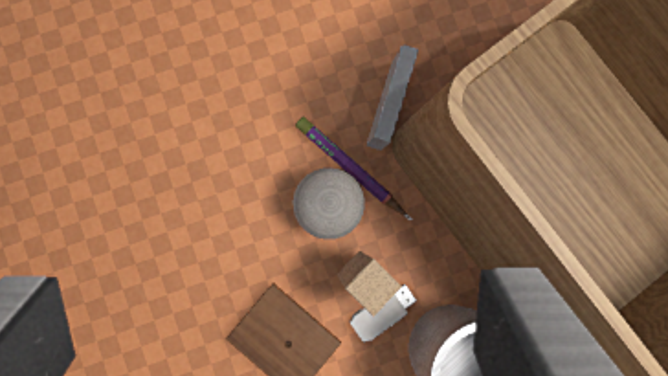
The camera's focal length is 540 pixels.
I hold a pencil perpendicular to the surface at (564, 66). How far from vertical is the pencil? 0 degrees
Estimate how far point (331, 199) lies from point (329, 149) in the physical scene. 0.059 m
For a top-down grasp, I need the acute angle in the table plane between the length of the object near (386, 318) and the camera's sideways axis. 35 degrees
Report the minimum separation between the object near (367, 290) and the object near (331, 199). 0.018 m
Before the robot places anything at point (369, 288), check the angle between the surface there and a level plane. 0 degrees
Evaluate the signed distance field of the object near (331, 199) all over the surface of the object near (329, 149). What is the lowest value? 0.009 m
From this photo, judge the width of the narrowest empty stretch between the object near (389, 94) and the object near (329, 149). 0.016 m
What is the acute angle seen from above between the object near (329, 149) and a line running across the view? 41 degrees
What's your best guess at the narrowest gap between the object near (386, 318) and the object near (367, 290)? 0.007 m
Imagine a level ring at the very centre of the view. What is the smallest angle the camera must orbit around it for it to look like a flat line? 85 degrees
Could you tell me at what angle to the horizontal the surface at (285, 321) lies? 0 degrees
